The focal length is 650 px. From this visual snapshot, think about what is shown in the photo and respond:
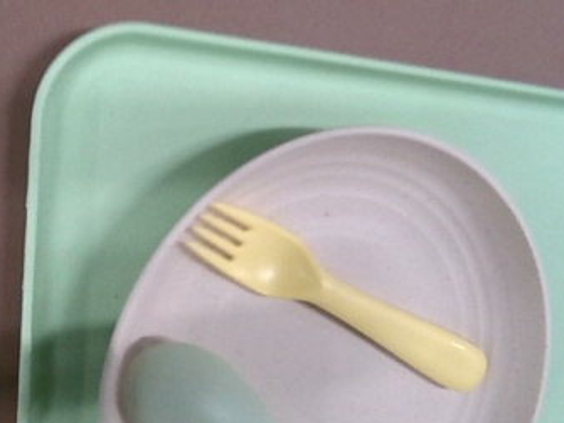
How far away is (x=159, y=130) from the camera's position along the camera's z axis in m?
0.22

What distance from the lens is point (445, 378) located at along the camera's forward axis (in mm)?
271

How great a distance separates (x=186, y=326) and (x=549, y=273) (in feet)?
0.60

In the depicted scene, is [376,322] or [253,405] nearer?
[253,405]

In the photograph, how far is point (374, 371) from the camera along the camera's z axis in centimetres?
26.8

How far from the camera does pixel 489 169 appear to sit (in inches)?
11.48

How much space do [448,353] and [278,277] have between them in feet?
0.26

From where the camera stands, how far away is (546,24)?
0.996ft

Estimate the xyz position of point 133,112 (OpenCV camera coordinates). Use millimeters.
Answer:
(-50, -33, 214)

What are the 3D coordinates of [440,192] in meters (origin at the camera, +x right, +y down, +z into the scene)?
(0.060, -0.007, 0.257)

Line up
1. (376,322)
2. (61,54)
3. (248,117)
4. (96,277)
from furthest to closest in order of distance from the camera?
(376,322) → (248,117) → (96,277) → (61,54)

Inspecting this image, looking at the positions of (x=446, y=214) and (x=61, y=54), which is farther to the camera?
(x=446, y=214)

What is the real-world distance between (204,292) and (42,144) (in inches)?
2.95

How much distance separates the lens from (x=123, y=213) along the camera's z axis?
0.22 metres

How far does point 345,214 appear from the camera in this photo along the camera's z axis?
0.825 ft

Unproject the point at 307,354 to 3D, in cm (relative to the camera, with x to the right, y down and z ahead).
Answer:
(0.9, 5.5, 25.3)

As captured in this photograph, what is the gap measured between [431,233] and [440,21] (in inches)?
3.44

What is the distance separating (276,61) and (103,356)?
0.396 feet

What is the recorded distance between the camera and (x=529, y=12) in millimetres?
298

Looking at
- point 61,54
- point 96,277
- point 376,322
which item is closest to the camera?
point 61,54

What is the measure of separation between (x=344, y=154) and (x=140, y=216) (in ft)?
0.25

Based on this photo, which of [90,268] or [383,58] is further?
[383,58]

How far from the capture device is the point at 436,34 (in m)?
0.28
